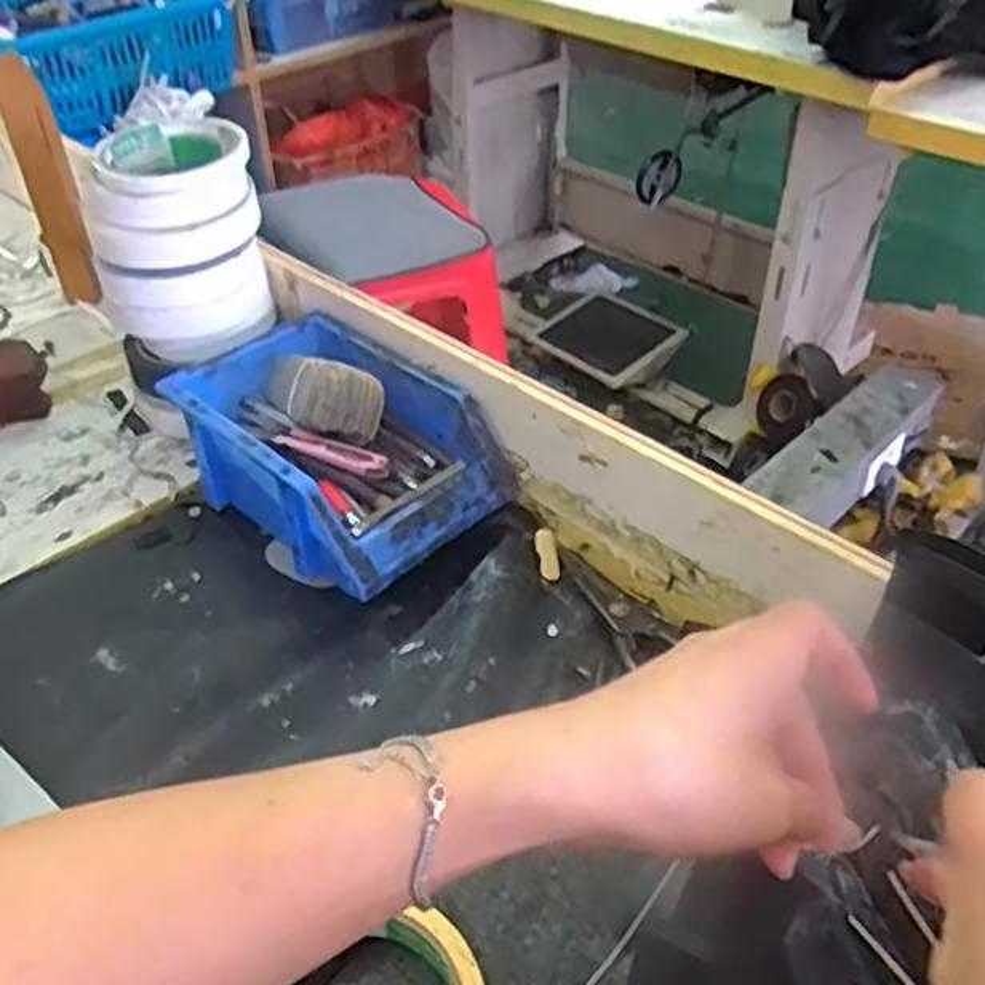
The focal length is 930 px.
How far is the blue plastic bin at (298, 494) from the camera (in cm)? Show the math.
Edges: (279, 323), (404, 573)
True size ~ 16.4 cm
Size in pixels = sqrt((404 - 279)**2 + (573 - 323)**2) = 280 px
Distance from the camera = focal length * true size / size in pixels = 930 * 16.4 / 280 = 54.5 cm
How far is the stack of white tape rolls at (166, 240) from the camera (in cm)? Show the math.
Edges: (156, 124), (197, 364)
True size ~ 15.5 cm
Size in pixels = sqrt((197 - 156)**2 + (364 - 124)**2) = 243 px
Distance from the camera = focal length * true size / size in pixels = 930 * 15.5 / 243 = 59.3 cm
